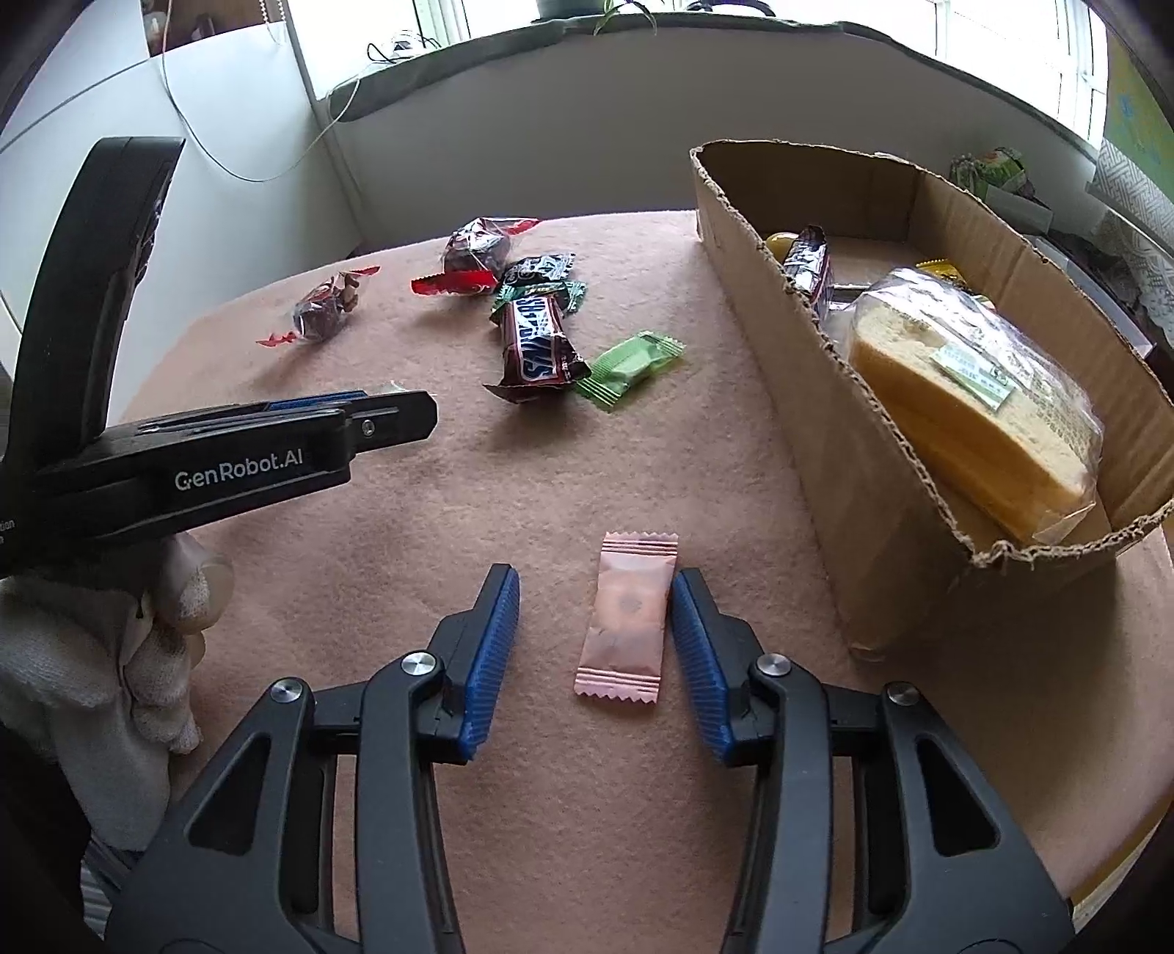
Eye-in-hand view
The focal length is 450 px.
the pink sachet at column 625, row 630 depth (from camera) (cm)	11
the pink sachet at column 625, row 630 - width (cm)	2
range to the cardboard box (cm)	7
